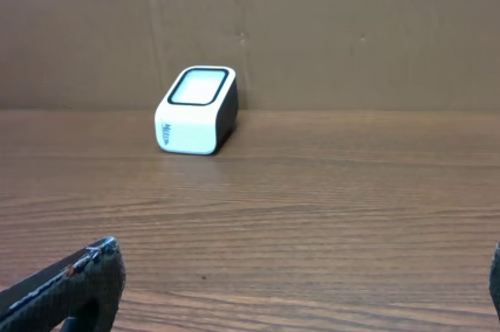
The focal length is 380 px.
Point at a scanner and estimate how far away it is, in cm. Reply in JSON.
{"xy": [197, 111], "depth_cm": 50.4}
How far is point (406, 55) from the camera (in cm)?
59.9
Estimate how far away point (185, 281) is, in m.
0.322
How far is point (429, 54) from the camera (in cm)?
59.4
